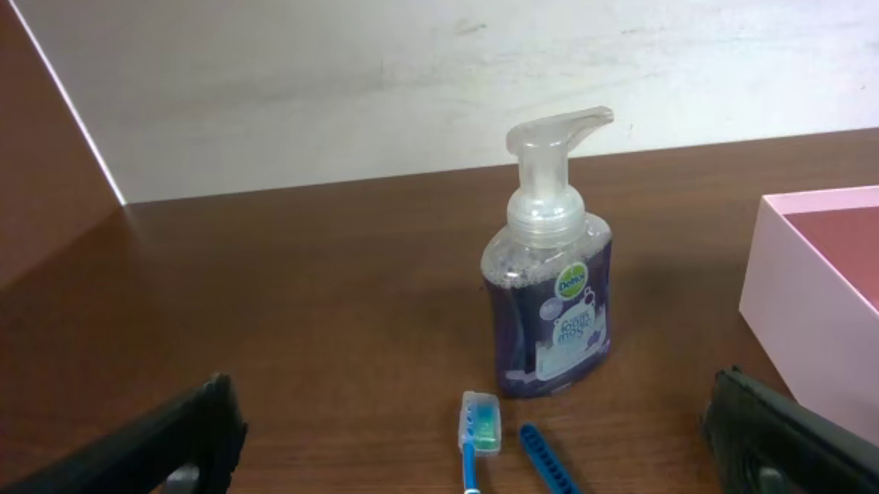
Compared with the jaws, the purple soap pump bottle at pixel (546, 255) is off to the right.
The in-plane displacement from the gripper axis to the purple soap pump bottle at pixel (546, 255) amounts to 0.037 m to the right and 0.054 m down.
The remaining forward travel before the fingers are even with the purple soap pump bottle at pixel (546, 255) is 0.152 m.
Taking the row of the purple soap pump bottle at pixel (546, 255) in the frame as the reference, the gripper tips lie below it.
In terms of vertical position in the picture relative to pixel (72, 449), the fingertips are further up.
